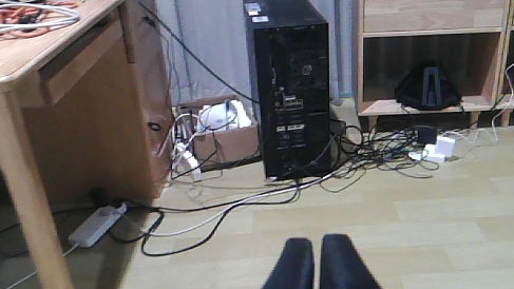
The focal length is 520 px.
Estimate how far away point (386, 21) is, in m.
2.028
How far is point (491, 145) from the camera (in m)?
2.161
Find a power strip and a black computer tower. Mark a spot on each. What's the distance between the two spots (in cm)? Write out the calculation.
Power strip: pixel (93, 228), depth ≈ 166.2 cm
Black computer tower: pixel (288, 40), depth ≈ 170.7 cm
Difference in the image plane ≈ 86.3 cm
Depth difference = 170.7 - 166.2 = 4.5 cm
Distance = sqrt(difference in the image plane^2 + depth difference^2) = sqrt(86.3^2 + 4.5^2) = 86.4 cm
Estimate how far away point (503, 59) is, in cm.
213.5
